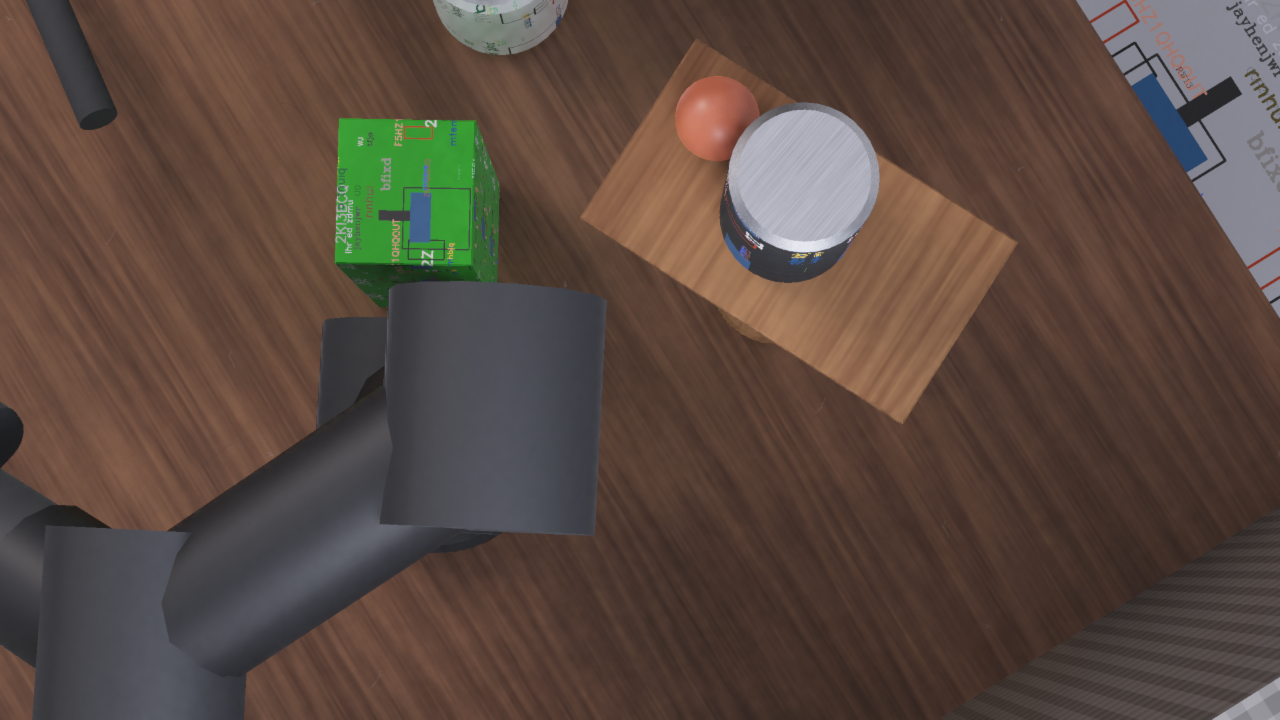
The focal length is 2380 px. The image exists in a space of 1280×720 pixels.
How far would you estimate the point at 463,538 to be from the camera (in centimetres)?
131.4

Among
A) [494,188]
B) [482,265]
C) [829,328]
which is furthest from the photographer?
[494,188]

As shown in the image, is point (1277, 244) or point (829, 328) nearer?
point (829, 328)

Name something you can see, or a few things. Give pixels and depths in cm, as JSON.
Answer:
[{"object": "ball", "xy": [714, 116], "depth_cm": 111.8}, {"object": "box", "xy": [414, 204], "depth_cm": 116.4}]

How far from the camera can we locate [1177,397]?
135.5 cm

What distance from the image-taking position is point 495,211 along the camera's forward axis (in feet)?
4.371

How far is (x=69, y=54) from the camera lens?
4.274 feet

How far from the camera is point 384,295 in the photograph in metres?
1.298

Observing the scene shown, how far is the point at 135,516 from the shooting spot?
1350mm

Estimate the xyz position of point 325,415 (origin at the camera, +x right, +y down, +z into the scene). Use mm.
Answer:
(-152, 27, 1151)

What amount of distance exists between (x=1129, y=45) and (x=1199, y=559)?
33.49 inches

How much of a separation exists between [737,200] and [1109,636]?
372 millimetres

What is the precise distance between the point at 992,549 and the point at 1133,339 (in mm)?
145

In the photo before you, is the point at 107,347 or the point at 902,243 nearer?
the point at 902,243

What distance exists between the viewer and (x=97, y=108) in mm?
1294

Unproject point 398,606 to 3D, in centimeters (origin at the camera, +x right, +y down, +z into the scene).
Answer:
(-13.7, 13.9, 134.5)

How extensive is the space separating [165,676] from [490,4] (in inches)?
16.66

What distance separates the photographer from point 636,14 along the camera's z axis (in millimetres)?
1374
